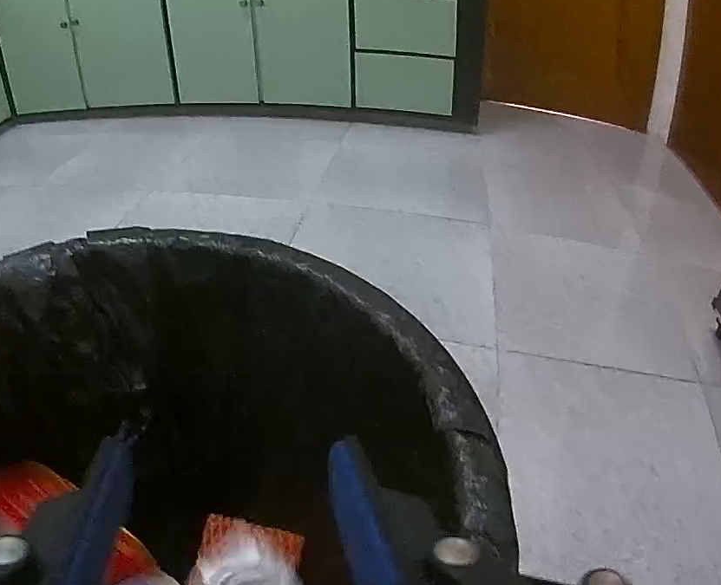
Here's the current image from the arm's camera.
Ranking the spot at (341, 157) and the spot at (579, 381) by distance from the camera, which comes out farther?
spot at (341, 157)
If you measured from the camera, would the spot at (533, 253) or the spot at (407, 432) be closer?
spot at (407, 432)
Depth estimate for the spot at (403, 164), please. Use metres. Digits only.
1.61
How far is the spot at (396, 571) from me, looking through this camera? Use metres. Digits only.
0.07
Checking: how far is the spot at (396, 571) from the spot at (579, 381)? Use metres. Digits only.
0.94
Kindly provide the distance between the spot at (341, 157) and the spot at (88, 38). Use metres. Digits only.
1.20
What is the distance between the camera and the spot at (88, 38)? Use metres. Digits only.
1.79
Using depth, how far is the spot at (407, 432) from the spot at (533, 253)? Use metres. Digits only.
1.12
